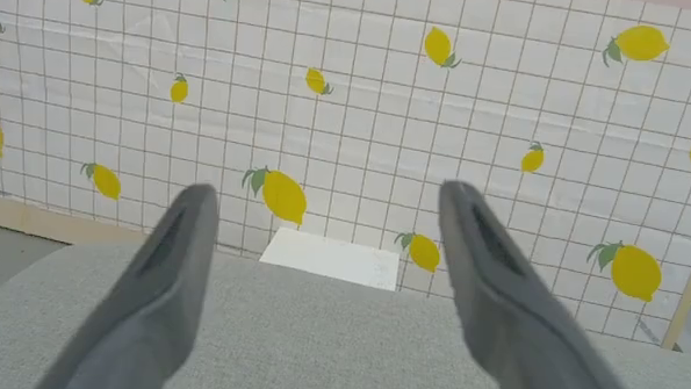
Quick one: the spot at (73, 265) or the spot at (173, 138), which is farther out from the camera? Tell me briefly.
The spot at (173, 138), it's more distant.
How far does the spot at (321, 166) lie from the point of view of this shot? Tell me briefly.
About 0.989 metres from the camera.
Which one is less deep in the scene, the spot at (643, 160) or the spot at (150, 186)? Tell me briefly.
The spot at (643, 160) is in front.
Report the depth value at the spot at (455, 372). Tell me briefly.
That's 0.405 metres.
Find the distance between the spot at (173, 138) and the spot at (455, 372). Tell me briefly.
About 0.751 metres apart.
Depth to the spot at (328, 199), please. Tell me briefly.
Approximately 1.011 metres.
